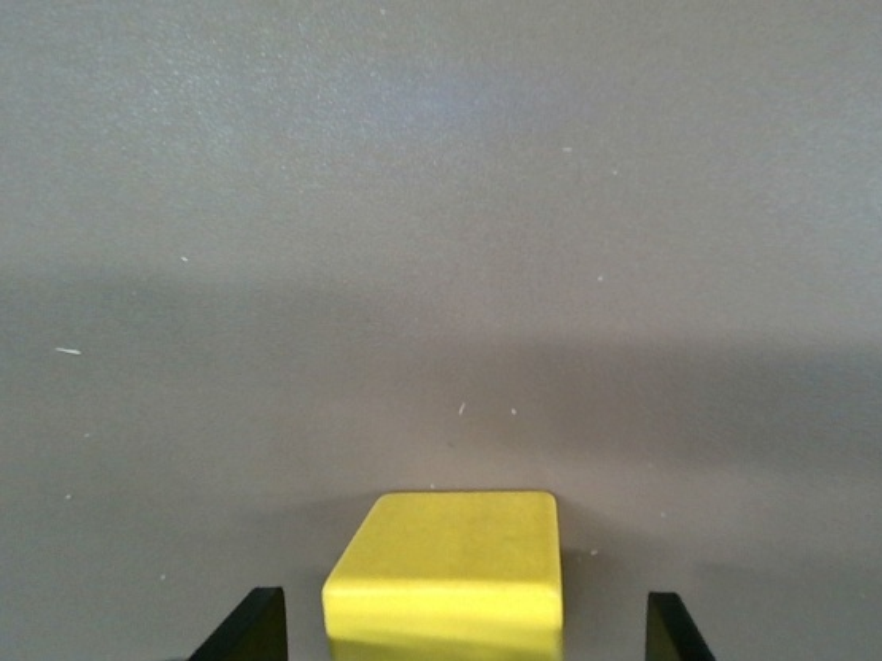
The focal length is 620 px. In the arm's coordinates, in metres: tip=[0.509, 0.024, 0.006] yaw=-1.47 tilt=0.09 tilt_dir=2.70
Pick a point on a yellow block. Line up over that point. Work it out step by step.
Yellow block: at (442, 591)
Spot straight below the gripper: (471, 607)
Error right in the image ≈ -0.002 m
Error up in the image ≈ 0.024 m
Image right, in the arm's axes = (cos(yaw), sin(yaw)) = (cos(-1.47), sin(-1.47)) = (0.101, -0.995)
Image up, in the arm's axes = (-sin(yaw), cos(yaw)) = (0.995, 0.101)
Move = error right × image right + error up × image up = -0.002 × (0.101, -0.995) + 0.024 × (0.995, 0.101) = (0.024, 0.004) m
New position = tip + move = (0.509, 0.024) + (0.024, 0.004) = (0.533, 0.028) m
Length of the move = √(0.024² + 0.004²) = 0.024 m
Lined up already (within 0.02 m)? 0.024 ≥ 0.02, so no
